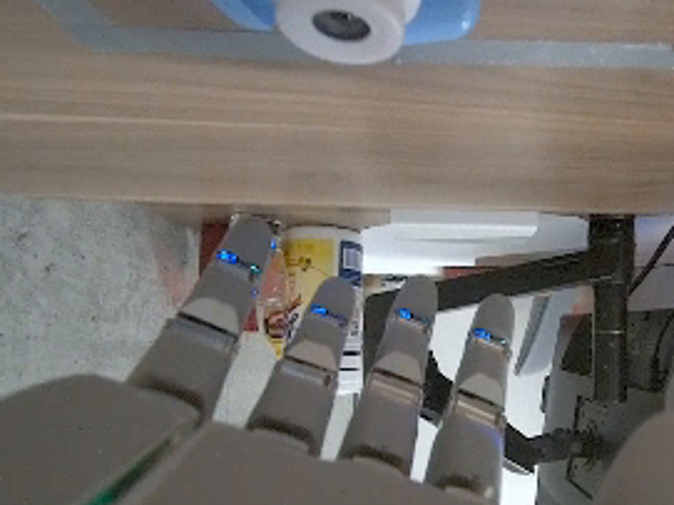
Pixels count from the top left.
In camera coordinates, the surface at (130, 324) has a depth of 71.7 centimetres.
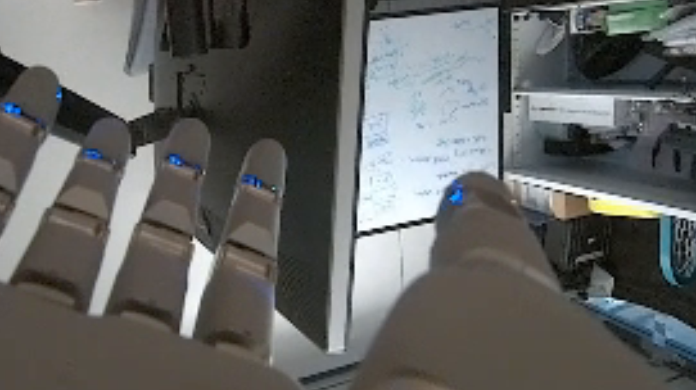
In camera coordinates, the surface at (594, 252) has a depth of 268.3 centimetres.
